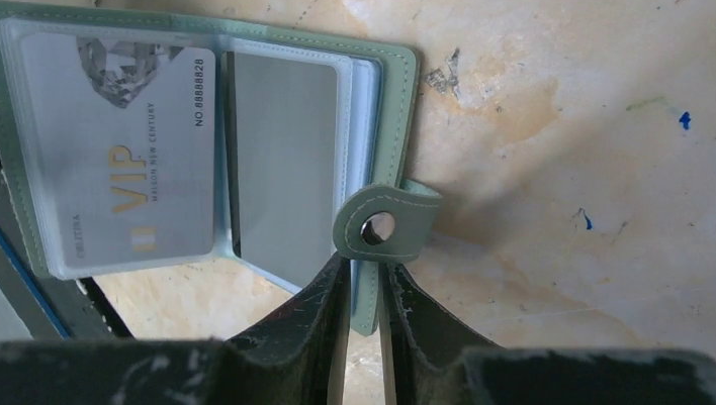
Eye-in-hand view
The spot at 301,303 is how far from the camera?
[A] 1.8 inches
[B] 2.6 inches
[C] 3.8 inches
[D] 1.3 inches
[C]

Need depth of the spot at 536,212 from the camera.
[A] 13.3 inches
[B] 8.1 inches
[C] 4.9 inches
[C]

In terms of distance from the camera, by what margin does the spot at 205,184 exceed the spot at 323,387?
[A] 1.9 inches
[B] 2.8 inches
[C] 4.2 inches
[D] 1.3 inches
[C]

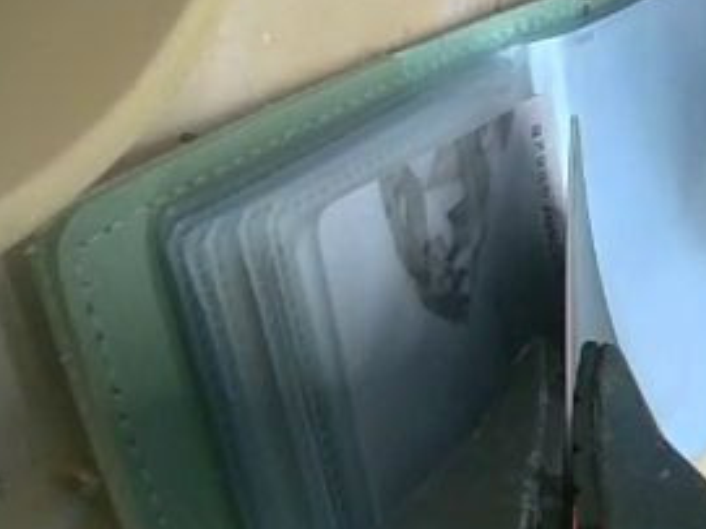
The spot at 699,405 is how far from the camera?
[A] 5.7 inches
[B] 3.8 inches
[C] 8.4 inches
[C]

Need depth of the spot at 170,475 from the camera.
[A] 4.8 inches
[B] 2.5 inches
[A]

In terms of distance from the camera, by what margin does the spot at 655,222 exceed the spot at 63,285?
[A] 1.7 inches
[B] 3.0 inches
[B]

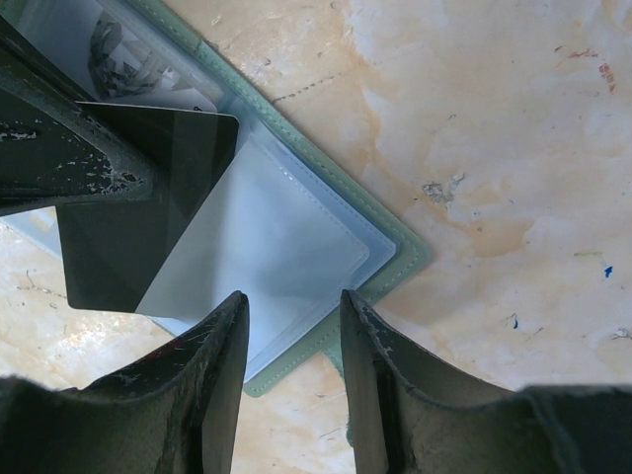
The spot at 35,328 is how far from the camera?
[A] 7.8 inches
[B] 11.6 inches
[A]

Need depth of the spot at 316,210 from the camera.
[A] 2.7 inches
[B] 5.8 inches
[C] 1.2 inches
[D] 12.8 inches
[B]

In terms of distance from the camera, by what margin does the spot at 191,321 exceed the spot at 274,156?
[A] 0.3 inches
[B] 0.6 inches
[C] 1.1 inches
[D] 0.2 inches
[C]

